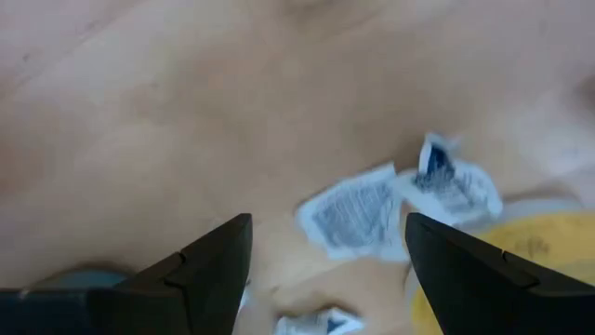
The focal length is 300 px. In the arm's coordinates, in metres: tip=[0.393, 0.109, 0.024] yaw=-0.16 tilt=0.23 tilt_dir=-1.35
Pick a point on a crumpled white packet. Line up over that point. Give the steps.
Crumpled white packet: at (353, 213)
Spot straight below the gripper: (319, 186)
Error right in the image ≈ 0.016 m
Error up in the image ≈ -0.014 m
Image right, in the arm's axes = (cos(yaw), sin(yaw)) = (cos(-0.16), sin(-0.16)) = (0.987, -0.159)
Image up, in the arm's axes = (-sin(yaw), cos(yaw)) = (0.159, 0.987)
Move = error right × image right + error up × image up = 0.016 × (0.987, -0.159) + (-0.014) × (0.159, 0.987) = (0.014, -0.016) m
New position = tip + move = (0.393, 0.109) + (0.014, -0.016) = (0.407, 0.093) m
Distance to move = √(0.014² + (-0.016)²) = 0.021 m
Already lined up (within 0.02 m)? 0.021 ≥ 0.02, so no
